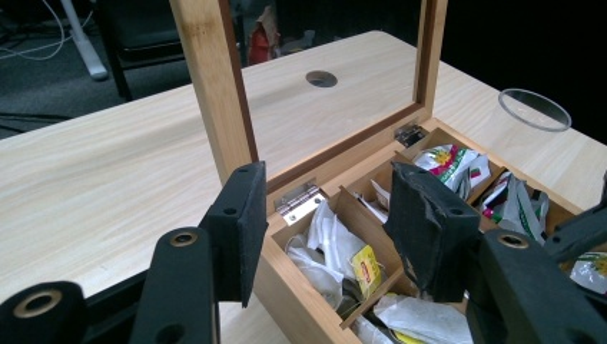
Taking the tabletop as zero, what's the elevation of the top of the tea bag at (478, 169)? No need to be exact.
7 centimeters
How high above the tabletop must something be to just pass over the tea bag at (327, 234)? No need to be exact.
8 centimeters
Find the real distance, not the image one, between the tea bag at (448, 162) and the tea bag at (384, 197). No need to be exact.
8 centimeters
